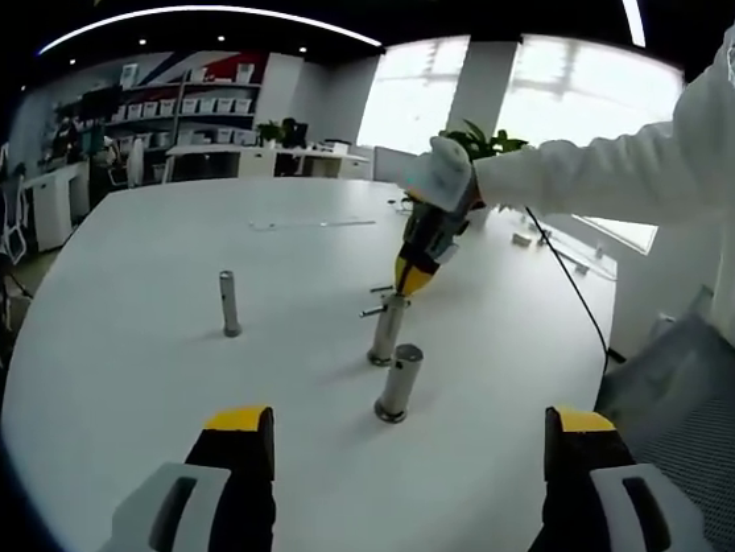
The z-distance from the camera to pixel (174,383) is 18 centimetres.
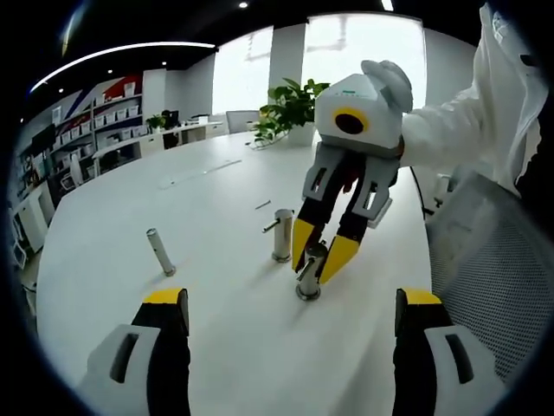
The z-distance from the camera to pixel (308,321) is 15 centimetres.
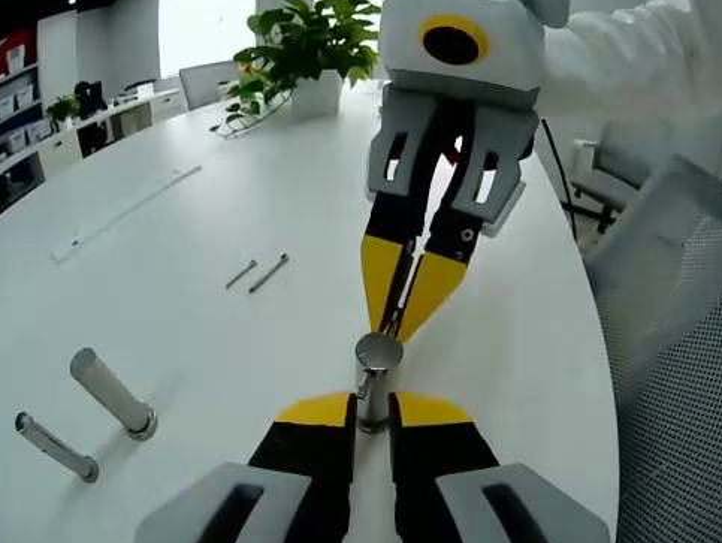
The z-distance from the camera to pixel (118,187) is 42 centimetres.
